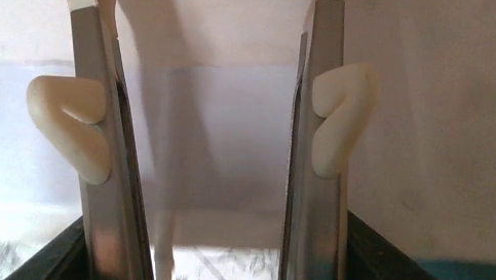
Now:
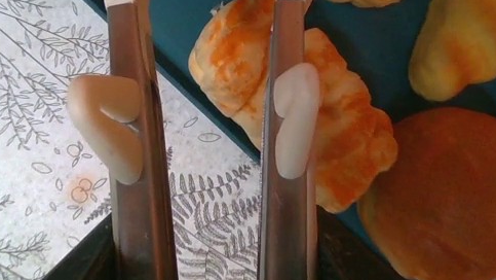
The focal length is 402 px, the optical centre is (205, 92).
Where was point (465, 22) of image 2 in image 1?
out of view
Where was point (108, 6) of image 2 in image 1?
moved
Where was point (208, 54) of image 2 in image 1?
out of view
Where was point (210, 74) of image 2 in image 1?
out of view
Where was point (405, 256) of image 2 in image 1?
out of view
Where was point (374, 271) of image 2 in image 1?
on the gripper
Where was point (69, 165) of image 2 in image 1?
out of view
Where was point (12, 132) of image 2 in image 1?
out of view
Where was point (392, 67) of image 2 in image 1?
out of view
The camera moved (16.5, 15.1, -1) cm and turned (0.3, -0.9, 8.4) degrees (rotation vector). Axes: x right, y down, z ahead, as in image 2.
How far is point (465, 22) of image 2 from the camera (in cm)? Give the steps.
Match in image 1: out of view, so can't triangulate
Estimated depth ≈ 20.1 cm
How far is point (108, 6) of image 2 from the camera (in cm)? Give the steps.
Match in image 1: it moved, so can't triangulate
Estimated depth ≈ 9.3 cm
